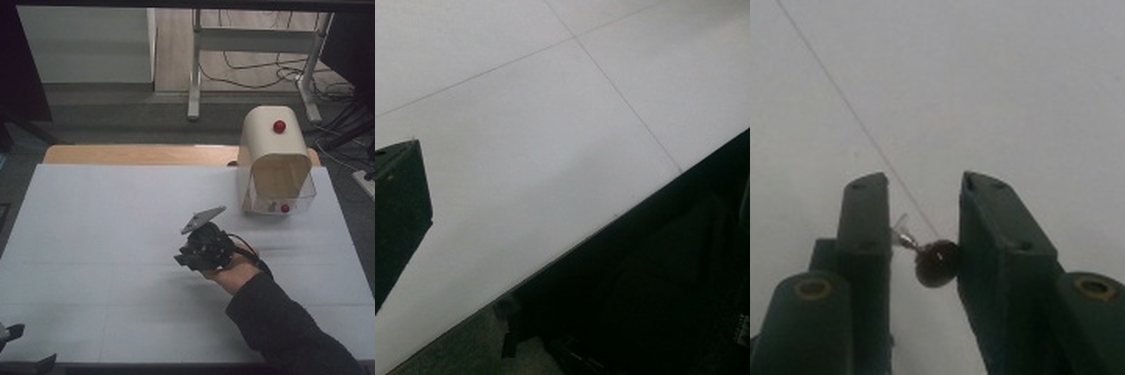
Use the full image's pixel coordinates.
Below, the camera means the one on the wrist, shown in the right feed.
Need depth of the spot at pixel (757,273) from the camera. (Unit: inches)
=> 6.2
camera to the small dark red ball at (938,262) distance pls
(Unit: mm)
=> 95
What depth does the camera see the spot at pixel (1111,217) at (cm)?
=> 17.2
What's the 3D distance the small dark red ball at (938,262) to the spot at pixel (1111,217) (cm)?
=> 9.7
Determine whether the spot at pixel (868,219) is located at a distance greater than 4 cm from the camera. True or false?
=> true
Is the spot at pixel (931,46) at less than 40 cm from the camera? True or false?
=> true
